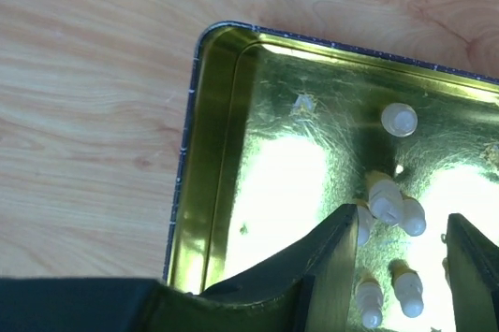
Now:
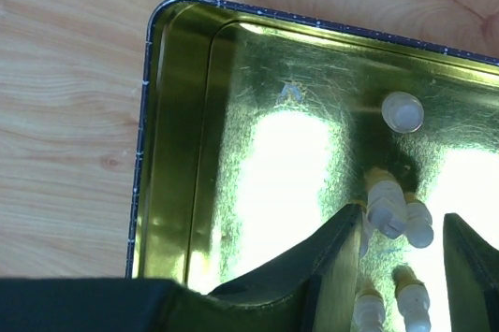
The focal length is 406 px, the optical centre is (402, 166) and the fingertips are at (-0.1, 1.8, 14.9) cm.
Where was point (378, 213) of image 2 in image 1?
[379, 203]
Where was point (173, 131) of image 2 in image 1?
[205, 135]
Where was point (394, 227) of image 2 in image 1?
[393, 215]
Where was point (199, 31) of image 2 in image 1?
[230, 50]
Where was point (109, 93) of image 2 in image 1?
[145, 102]
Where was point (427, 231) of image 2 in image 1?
[421, 222]
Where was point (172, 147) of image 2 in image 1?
[203, 149]
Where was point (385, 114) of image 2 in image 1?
[384, 121]
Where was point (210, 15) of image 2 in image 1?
[241, 37]
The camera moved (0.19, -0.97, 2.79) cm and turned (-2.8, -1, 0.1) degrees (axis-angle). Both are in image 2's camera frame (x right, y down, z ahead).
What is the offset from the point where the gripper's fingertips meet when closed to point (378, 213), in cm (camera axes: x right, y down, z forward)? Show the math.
In image 1: (379, 203)
Lens distortion: small
Corrected for the turn = (379, 203) rotated by (2.8, 1, -0.1) degrees = (386, 183)
Shift in y = 183 − 213 = -30 px
Pixels from centre = 183 − 166 = 17 px
Depth = (focal length × move down − pixels from centre × move ahead) ÷ shift = (406 × (-0.97) − 17 × 2.79) ÷ (-30) = (-393.82 − 47.43) ÷ (-30) = -441.25 ÷ (-30) = 14.7 cm
Right of the camera = (x − centre x) × depth ÷ focal length = (378 − 402) × 14.7 ÷ 406 = -0.9 cm
Down from the camera = (y − centre y) × depth ÷ focal length = (213 − 166) × 14.7 ÷ 406 = 1.7 cm
Offset = (right, down, depth) − fingertips = (-0.9, 1.7, 14.7) − (-0.1, 1.8, 14.9) = (-0.8, -0.1, -0.2) cm
Between the fingers? yes
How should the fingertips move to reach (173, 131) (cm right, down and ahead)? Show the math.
In image 1: (205, 135)
Lens distortion: small
Corrected for the turn = (205, 135) rotated by (2.8, 1, -0.1) degrees = (213, 116)
Shift in x = 213 − 173 = 40 px
Pixels from centre = 213 − 402 = -189 px
Depth = (focal length × move right − pixels from centre × move ahead) ÷ shift = (406 × 0.19 − (-189) × 2.79) ÷ 40 = (77.14 − (-527.31)) ÷ 40 = 604.45 ÷ 40 = 15.1 cm
Right of the camera = (x − centre x) × depth ÷ focal length = (173 − 402) × 15.1 ÷ 406 = -8.5 cm
Down from the camera = (y − centre y) × depth ÷ focal length = (131 − 166) × 15.1 ÷ 406 = -1.3 cm
Offset = (right, down, depth) − fingertips = (-8.5, -1.3, 15.1) − (-0.1, 1.8, 14.9) = (-8.4, -3.1, 0.2) cm
Between the fingers? no
